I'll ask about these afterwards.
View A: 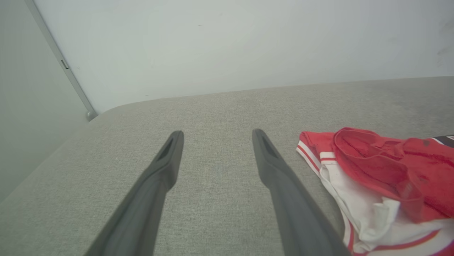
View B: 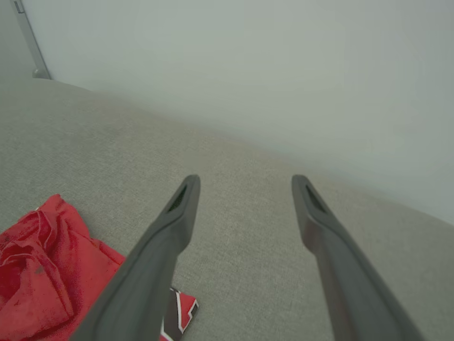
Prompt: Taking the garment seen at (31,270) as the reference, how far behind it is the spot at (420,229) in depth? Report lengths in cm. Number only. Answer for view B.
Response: 14.4

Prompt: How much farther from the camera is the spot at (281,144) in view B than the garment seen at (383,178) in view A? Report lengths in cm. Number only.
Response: 45.6

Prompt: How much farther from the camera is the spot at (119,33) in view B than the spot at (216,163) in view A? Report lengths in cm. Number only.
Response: 40.0

